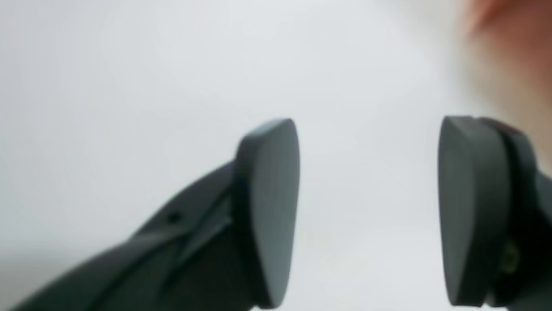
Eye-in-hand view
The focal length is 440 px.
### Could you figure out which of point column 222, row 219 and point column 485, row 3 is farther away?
point column 485, row 3

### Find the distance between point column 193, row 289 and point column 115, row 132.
around 22.2 centimeters

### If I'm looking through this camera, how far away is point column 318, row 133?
around 26.0 centimeters

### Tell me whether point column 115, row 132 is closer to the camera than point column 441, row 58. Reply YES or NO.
NO

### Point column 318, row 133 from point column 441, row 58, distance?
around 8.3 centimeters

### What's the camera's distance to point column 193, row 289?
around 8.2 centimeters

